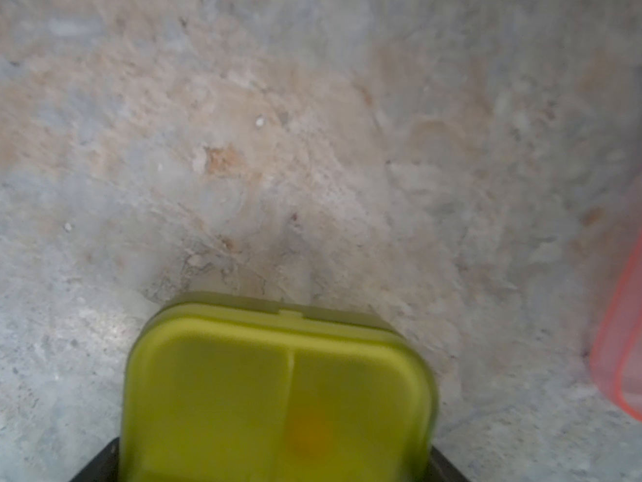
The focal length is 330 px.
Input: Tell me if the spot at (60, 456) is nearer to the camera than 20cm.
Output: yes
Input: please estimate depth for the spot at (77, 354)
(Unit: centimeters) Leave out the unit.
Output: 7.8
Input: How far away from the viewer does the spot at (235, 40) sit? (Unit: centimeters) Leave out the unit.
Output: 7.4
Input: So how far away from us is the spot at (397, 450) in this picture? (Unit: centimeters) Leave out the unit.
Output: 7.6
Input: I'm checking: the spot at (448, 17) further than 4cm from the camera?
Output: yes
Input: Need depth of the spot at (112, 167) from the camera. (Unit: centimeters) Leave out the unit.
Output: 7.3
